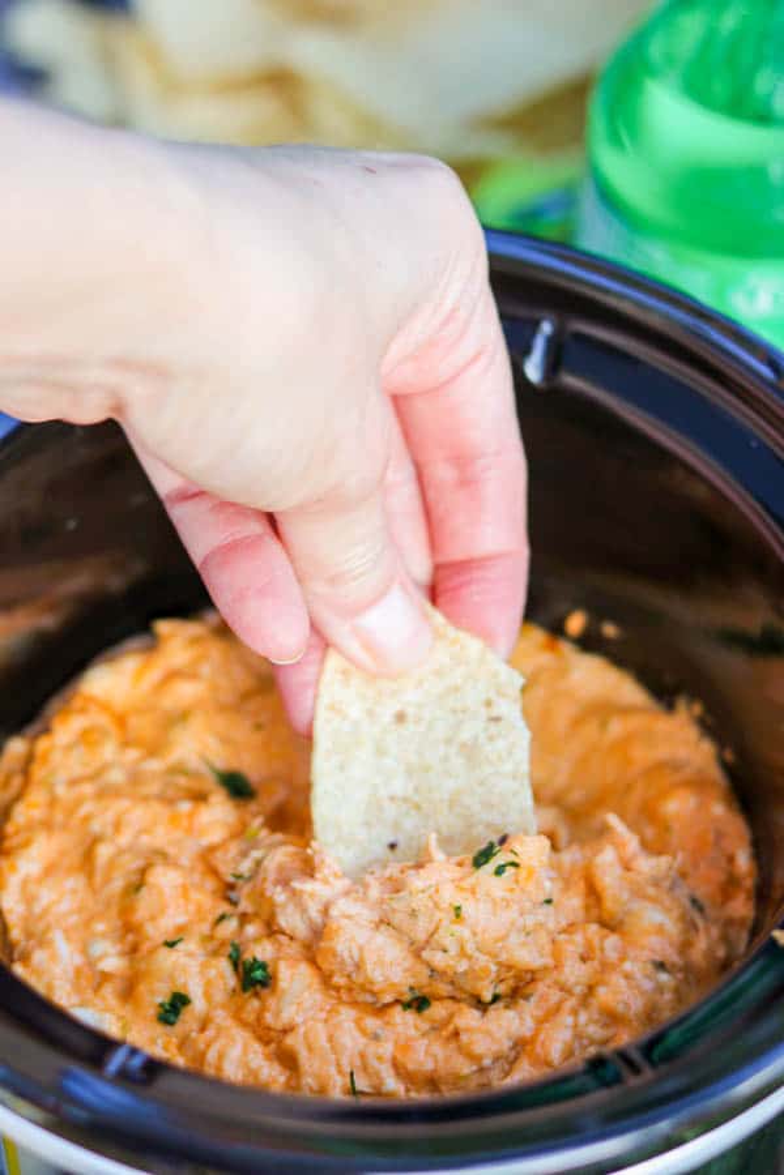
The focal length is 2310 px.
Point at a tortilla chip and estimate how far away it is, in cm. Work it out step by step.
Position in the image: (418, 755)
Endpoints: (314, 833), (520, 679)
Size in the image = √((520 - 314)² + (833 - 679)²) = 257 px
Physical size ≈ 4.6 cm
Distance from the camera = focal length · physical size / size in the image = 2310 · 4.6 / 257 = 41.3 cm
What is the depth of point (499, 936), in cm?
37.2
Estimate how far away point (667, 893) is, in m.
0.395
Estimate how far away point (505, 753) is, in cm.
40.7
